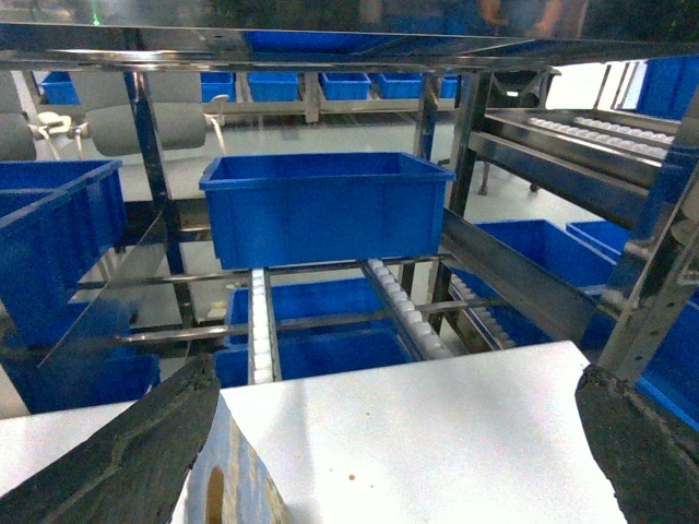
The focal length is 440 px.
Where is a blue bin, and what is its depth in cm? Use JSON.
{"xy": [282, 210], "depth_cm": 77.9}
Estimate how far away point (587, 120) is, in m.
1.175
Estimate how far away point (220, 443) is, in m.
0.219
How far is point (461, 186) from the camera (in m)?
1.071
